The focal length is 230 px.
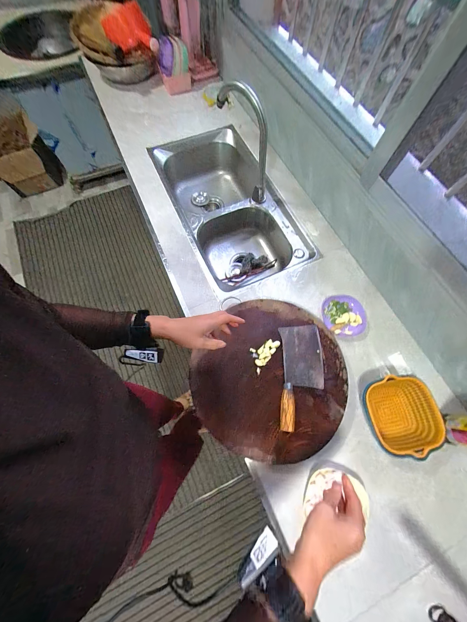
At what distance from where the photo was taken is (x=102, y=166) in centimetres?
186.6

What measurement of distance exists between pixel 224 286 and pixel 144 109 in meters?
1.088

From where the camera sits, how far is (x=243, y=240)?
1.043m

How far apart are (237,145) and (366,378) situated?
115.3cm

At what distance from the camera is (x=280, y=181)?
101.9cm

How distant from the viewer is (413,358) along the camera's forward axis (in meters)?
0.693

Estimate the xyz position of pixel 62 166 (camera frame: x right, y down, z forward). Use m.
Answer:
(-1.460, -1.234, 1.986)

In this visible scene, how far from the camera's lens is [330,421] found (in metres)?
0.578

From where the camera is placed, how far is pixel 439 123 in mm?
623

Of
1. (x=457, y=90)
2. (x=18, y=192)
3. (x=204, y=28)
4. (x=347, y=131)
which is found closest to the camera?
(x=457, y=90)

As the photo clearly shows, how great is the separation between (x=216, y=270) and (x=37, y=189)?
7.026 ft

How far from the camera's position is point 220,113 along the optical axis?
1150 millimetres

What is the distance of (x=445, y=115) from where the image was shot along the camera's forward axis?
1.970ft

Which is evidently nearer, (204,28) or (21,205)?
(204,28)

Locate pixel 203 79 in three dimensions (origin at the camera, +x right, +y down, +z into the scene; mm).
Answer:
(-154, -1180, 1183)

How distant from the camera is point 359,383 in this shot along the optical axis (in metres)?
0.664

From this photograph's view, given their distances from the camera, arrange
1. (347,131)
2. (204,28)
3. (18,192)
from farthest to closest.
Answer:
(18,192) → (204,28) → (347,131)

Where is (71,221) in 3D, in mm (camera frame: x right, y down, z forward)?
(-1465, -814, 2097)

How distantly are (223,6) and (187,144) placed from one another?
843mm

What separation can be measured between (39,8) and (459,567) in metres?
2.964

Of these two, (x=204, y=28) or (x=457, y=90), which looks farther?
(x=204, y=28)

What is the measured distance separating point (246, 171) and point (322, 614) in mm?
1498

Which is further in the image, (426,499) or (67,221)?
(67,221)
